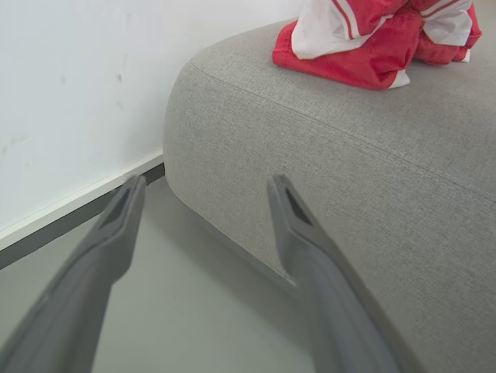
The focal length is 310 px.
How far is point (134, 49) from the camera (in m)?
0.50
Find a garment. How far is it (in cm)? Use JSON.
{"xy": [388, 11], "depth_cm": 27.0}
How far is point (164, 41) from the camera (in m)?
0.53
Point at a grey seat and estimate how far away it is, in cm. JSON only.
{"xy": [448, 168], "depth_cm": 26.5}
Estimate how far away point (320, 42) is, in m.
0.32
